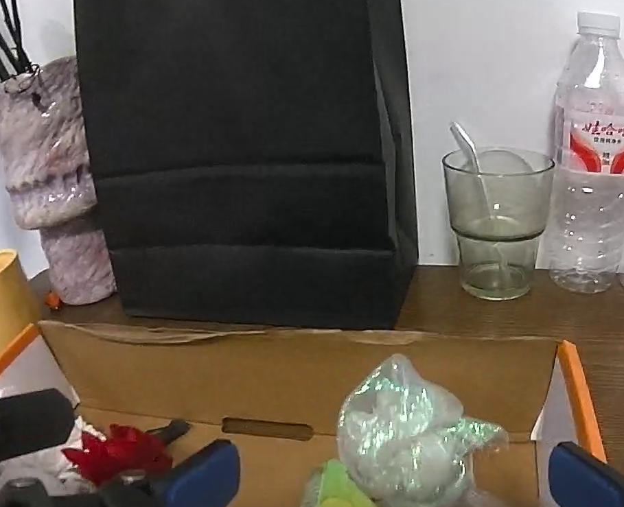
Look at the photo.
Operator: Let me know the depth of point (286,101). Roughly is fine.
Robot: It's roughly 33 cm from the lens.
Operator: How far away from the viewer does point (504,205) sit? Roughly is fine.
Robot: About 35 cm from the camera.
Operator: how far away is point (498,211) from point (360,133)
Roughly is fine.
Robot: About 12 cm, straight-line.
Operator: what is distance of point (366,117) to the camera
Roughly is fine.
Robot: Point (366,117) sits about 31 cm away.
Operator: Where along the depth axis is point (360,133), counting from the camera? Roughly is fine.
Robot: I'd estimate 32 cm.
